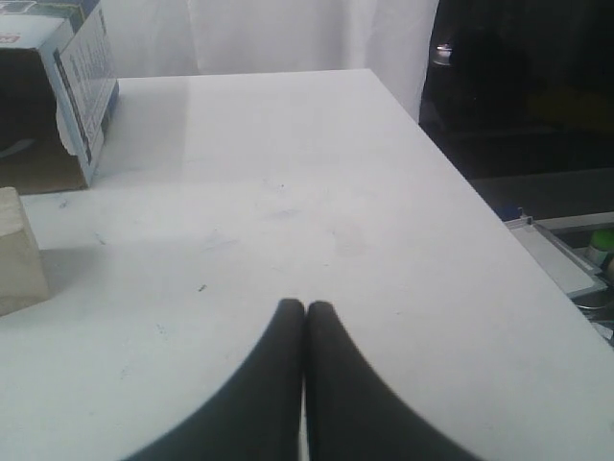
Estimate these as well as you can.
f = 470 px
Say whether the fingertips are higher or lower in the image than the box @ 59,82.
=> lower
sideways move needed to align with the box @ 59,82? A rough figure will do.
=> left: 20 centimeters
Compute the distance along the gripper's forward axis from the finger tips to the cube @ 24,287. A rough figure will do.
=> 18 centimeters
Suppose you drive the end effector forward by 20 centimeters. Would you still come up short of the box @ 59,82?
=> yes
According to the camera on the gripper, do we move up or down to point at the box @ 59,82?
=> up
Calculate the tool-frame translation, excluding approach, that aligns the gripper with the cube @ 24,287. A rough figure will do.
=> left: 19 centimeters, then down: 9 centimeters
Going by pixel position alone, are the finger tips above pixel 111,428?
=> yes
